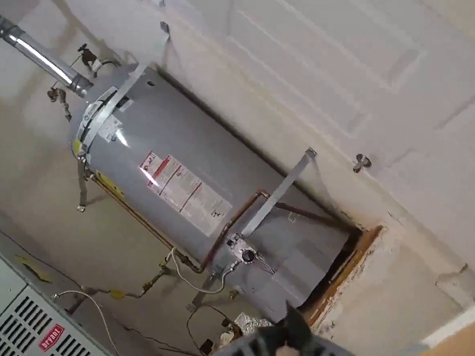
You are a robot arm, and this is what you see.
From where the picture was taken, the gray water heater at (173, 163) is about 1.808 meters away.
